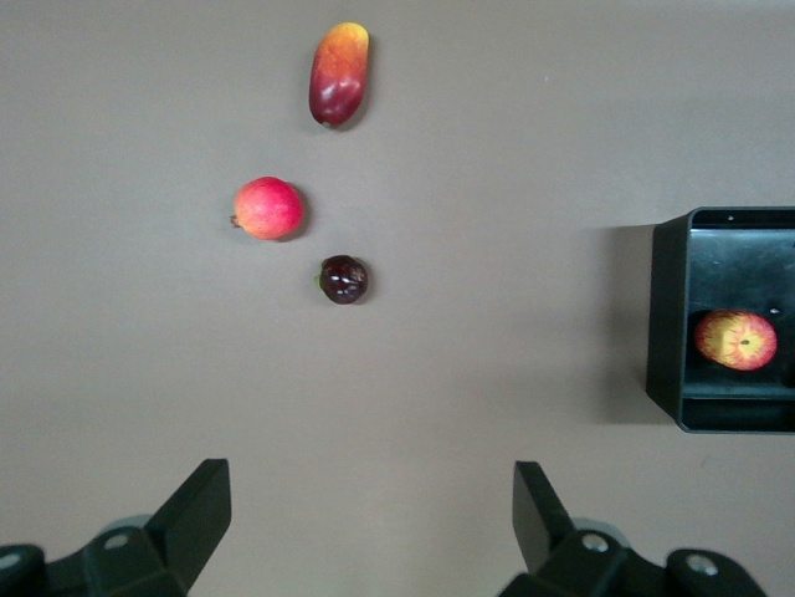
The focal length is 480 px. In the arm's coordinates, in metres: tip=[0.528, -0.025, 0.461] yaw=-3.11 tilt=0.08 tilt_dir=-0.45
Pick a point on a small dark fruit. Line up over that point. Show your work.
Small dark fruit: at (343, 274)
Going straight down, the gripper lands at: (419, 332)
Offset right in the image: about -0.088 m
Offset up in the image: about 0.077 m
Image right, in the arm's axes = (cos(yaw), sin(yaw)) = (cos(-3.11), sin(-3.11)) = (-1.000, -0.032)
Image up, in the arm's axes = (-sin(yaw), cos(yaw)) = (0.032, -1.000)
Move = offset right * image right + offset up * image up = -0.088 * (-1.000, -0.032) + 0.077 * (0.032, -1.000) = (0.090, -0.074) m
Goal = tip + move = (0.528, -0.025) + (0.090, -0.074) = (0.618, -0.099) m
Length of the move = sqrt(0.090^2 + (-0.074)^2) = 0.117 m
Already lined up (within 0.02 m)? 0.117 >= 0.02, so no
